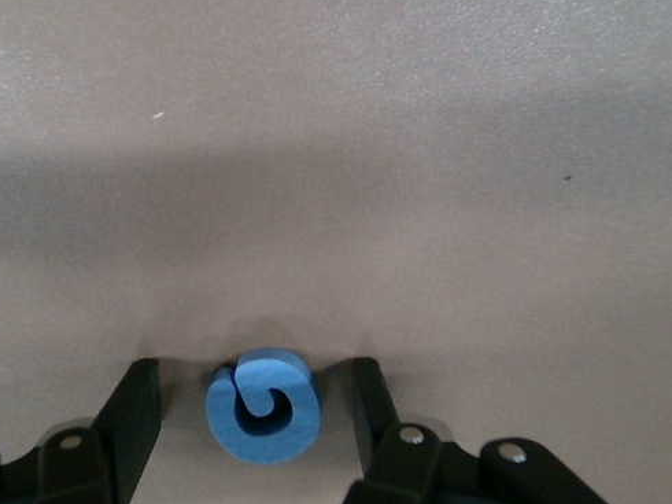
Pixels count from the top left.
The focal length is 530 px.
Looking at this photo, what's the depth of the blue round letter at (x=265, y=408)? No need to be exact. Don't use digits.
Fourteen centimetres.
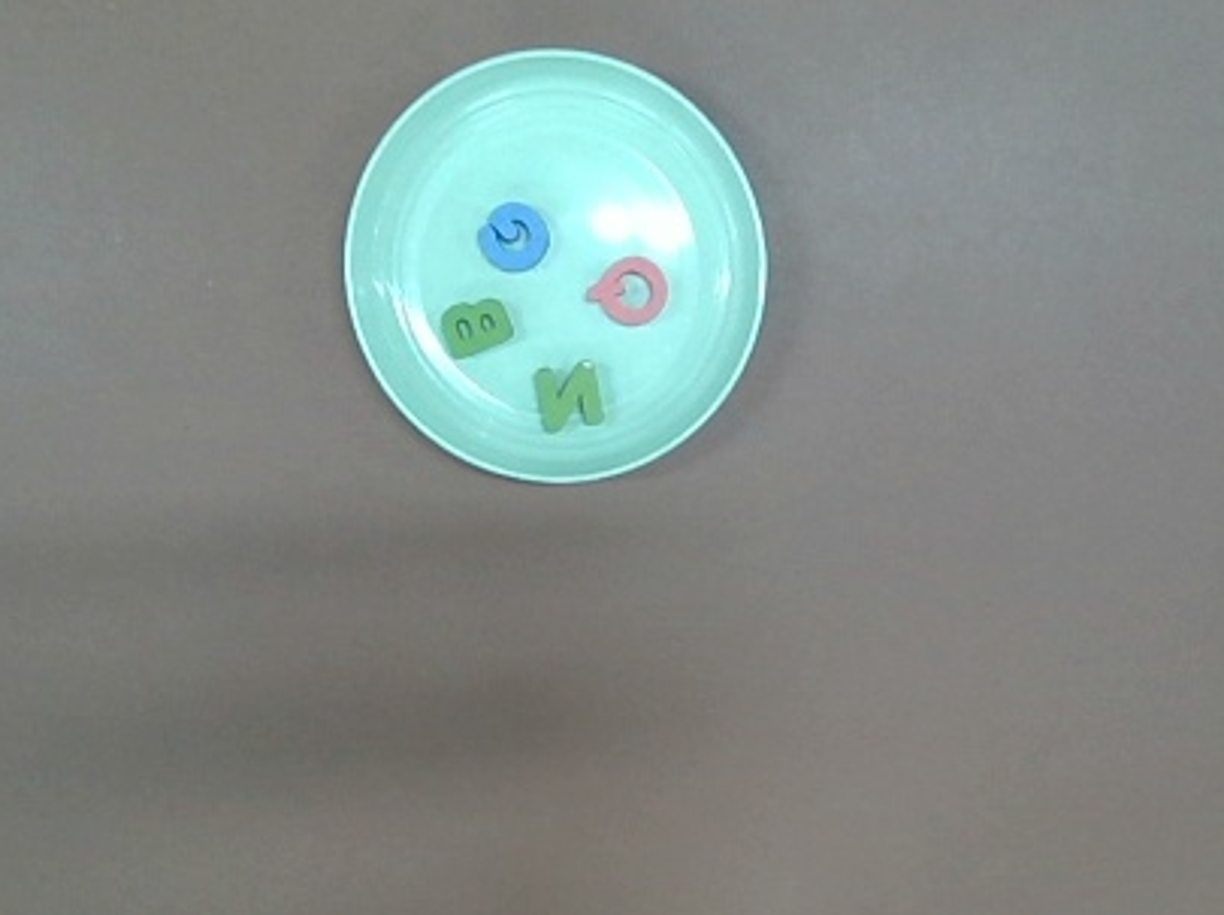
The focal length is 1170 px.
Looking at this photo, what's the depth of the mint green plate at (x=557, y=267)? No need to be exact. Don't use digits.
Fifty-seven centimetres.
